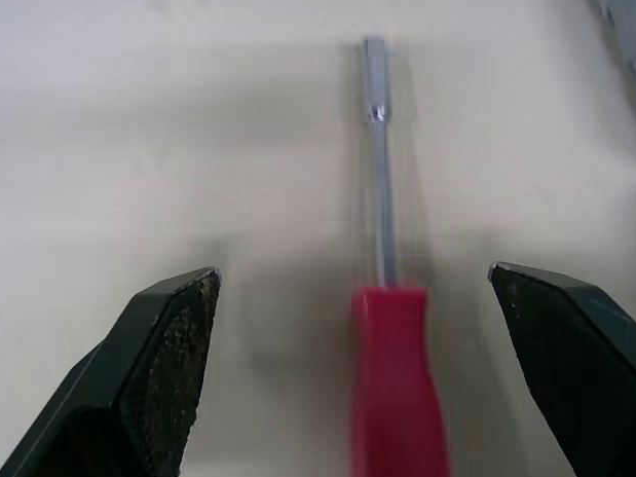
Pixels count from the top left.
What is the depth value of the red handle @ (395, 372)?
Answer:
8.3 centimeters.
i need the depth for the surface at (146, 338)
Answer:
6.4 centimeters.
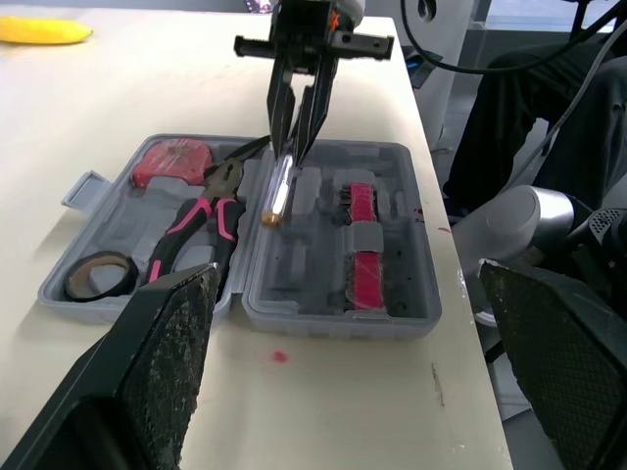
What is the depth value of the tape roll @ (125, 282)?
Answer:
23.1 centimeters.
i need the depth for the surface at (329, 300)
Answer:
23.6 centimeters.
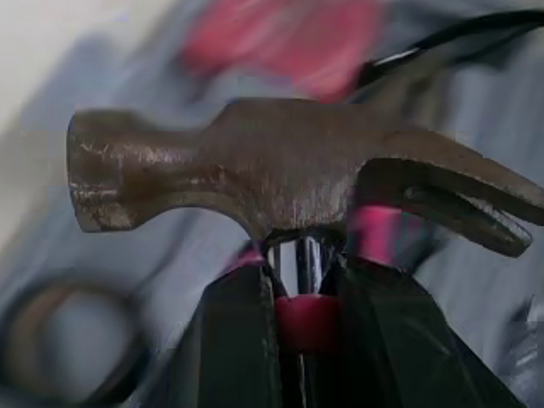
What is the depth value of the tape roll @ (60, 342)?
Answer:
17.9 centimeters.
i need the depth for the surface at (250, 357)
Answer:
7.1 centimeters.
